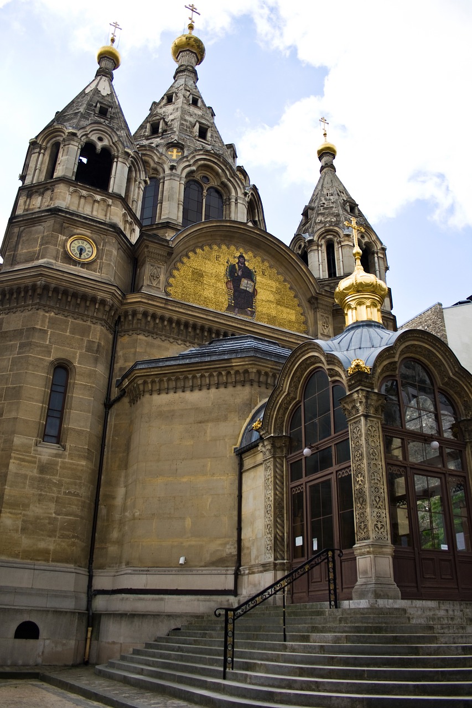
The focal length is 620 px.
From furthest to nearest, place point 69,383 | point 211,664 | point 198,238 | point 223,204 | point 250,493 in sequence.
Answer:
1. point 223,204
2. point 198,238
3. point 69,383
4. point 250,493
5. point 211,664

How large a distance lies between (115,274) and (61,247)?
1.96 metres

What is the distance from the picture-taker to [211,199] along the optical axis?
29.1m

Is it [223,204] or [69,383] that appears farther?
[223,204]

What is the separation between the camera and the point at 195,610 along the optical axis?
14992 mm

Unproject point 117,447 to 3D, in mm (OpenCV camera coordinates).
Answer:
(-3526, 2780, 18234)

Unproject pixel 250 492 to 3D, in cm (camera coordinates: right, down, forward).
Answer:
(38, 349, 1557)

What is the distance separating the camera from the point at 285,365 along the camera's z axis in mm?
15047

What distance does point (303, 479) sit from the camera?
13820 mm

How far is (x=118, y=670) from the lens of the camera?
1220cm

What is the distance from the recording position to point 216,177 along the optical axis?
96.7ft

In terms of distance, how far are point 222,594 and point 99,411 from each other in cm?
663

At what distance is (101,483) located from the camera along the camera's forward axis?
17.7m

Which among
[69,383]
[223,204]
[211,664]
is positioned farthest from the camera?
[223,204]

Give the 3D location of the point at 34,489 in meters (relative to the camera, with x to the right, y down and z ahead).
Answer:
(-5.38, 3.63, 16.42)

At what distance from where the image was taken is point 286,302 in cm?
2472

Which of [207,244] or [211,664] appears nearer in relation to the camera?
[211,664]

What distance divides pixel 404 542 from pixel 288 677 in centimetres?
432

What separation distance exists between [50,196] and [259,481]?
12.8 m

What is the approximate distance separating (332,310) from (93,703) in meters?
18.5

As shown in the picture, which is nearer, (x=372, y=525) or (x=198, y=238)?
(x=372, y=525)

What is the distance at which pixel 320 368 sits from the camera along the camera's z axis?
14.2 metres

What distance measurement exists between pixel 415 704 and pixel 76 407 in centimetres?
1309
